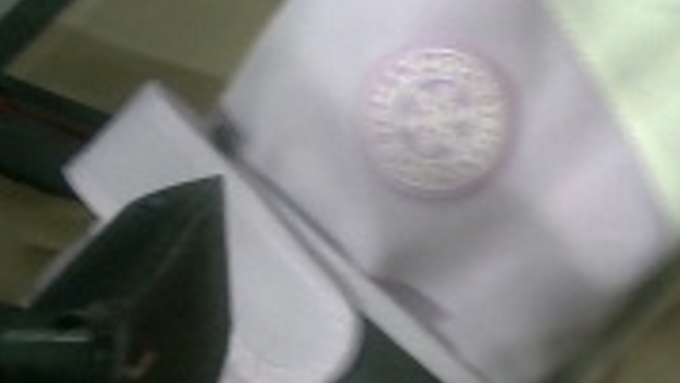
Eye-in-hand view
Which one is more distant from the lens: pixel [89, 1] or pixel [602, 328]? Pixel [89, 1]
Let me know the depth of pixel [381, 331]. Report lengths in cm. Roughly 15.6 centimeters
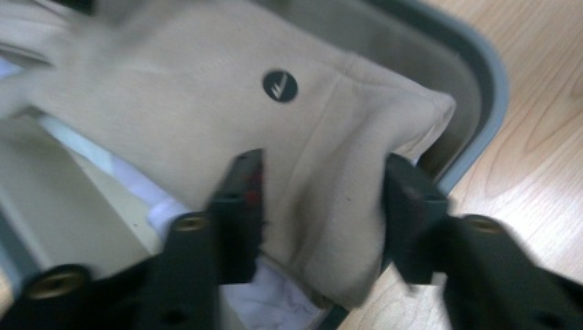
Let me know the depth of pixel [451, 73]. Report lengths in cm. Roughly 12.9 centimeters
